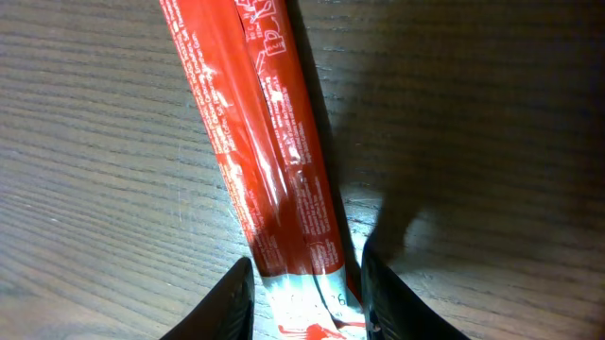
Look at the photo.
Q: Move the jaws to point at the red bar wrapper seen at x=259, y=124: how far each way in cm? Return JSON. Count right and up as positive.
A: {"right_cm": -1.0, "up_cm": 4.9}
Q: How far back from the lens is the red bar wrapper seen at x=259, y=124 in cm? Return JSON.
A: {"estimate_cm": 7.8}
